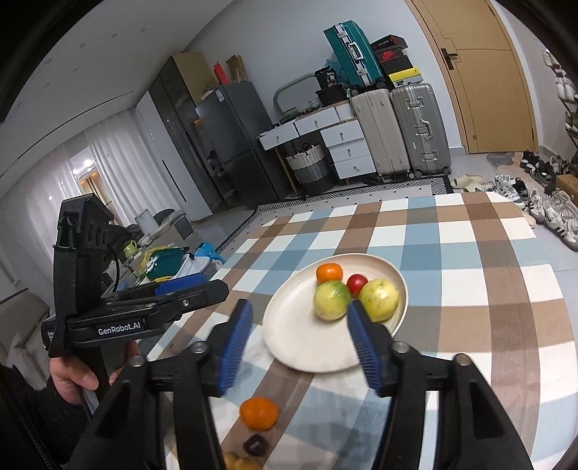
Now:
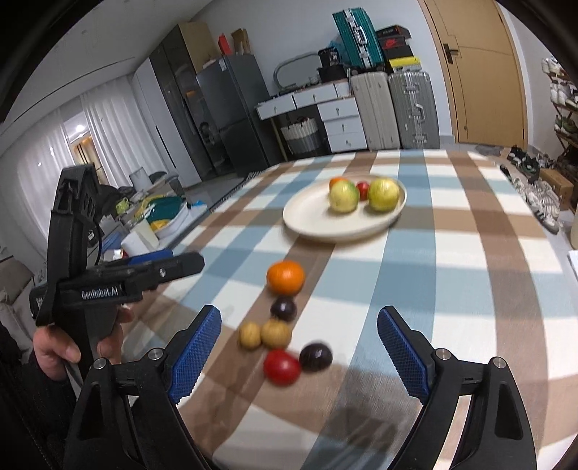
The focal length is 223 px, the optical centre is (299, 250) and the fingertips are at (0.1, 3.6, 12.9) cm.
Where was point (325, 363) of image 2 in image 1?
out of view
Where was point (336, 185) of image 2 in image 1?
[321, 291]
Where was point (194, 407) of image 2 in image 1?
out of view
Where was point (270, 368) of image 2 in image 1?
out of view
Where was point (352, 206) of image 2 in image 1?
[341, 315]
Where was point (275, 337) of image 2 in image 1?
out of view
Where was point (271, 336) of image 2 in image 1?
out of view
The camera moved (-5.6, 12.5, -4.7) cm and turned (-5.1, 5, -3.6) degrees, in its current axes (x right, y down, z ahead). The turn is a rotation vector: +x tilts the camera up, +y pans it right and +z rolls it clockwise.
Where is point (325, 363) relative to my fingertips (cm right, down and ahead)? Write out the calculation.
Same point in image 1: out of view, so can't triangulate
Depth ~ 16.0 cm
Right of the camera ~ 2.1 cm
Down from the camera ~ 9.0 cm
From the fingertips = (right, down, depth) - fingertips = (2.1, 9.0, 16.0) - (0.1, 3.6, 12.9) = (2.0, 5.4, 3.1) cm
Between the fingers? no
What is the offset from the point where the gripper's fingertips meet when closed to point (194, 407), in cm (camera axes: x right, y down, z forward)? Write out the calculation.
Same point in image 1: out of view, so can't triangulate
Depth ~ 16.0 cm
Right of the camera ~ -10.4 cm
Down from the camera ~ 15.6 cm
From the fingertips = (right, down, depth) - fingertips = (-10.4, 15.6, 16.0) - (0.1, 3.6, 12.9) = (-10.5, 12.0, 3.1) cm
Between the fingers? no
